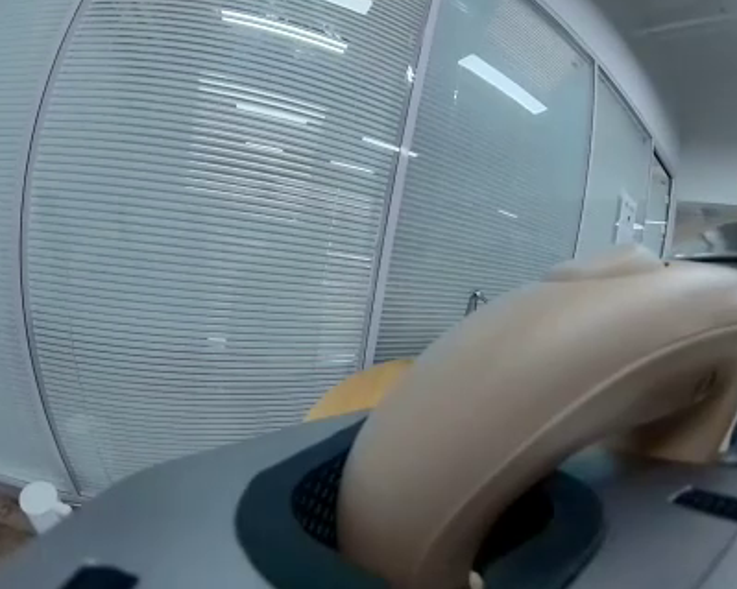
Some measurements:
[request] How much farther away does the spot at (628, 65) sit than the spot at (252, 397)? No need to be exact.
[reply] Approximately 31 centimeters.
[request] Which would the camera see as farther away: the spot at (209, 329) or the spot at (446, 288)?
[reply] The spot at (446, 288).
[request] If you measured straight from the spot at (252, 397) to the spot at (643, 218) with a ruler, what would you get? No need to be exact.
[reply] Approximately 287 centimeters.
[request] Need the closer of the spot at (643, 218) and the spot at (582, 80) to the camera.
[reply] The spot at (582, 80).
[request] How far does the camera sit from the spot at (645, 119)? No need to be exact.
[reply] Approximately 131 centimeters.
